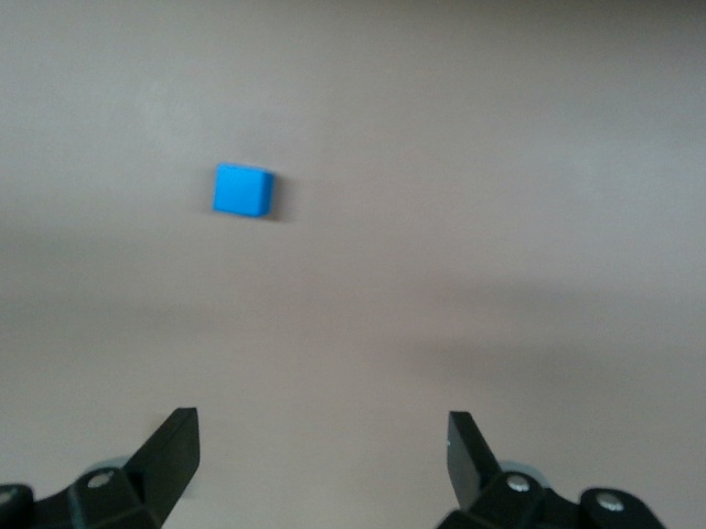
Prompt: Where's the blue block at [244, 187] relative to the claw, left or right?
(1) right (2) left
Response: (2) left

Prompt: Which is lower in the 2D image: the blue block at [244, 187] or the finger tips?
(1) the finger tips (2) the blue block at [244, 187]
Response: (1) the finger tips

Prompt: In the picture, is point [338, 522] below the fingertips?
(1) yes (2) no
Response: (1) yes

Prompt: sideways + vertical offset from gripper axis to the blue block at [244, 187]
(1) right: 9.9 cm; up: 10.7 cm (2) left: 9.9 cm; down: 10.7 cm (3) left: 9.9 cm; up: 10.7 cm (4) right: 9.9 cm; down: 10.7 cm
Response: (3) left: 9.9 cm; up: 10.7 cm

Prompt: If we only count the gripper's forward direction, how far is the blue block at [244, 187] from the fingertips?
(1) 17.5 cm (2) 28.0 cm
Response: (2) 28.0 cm

